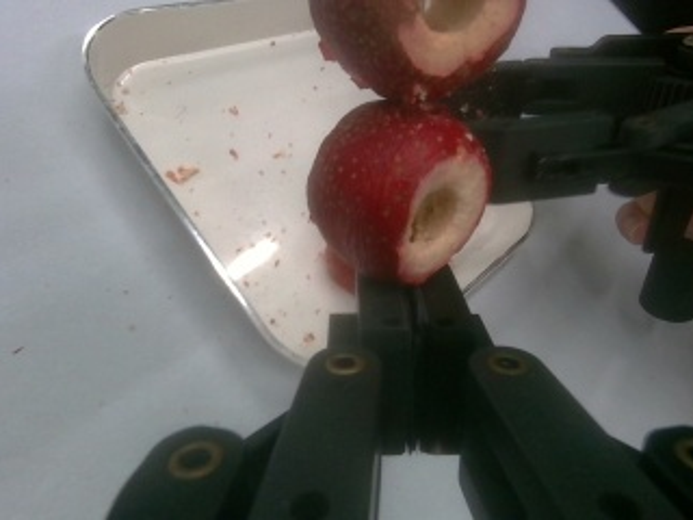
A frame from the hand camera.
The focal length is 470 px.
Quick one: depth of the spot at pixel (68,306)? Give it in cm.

about 13.4 cm

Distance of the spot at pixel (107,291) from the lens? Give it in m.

about 0.141 m

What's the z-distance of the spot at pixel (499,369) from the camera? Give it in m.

about 0.067 m

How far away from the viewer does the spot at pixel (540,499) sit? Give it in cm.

about 4.8 cm

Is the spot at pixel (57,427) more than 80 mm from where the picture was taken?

yes

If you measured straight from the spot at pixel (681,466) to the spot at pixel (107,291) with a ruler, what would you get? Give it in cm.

about 14.1 cm

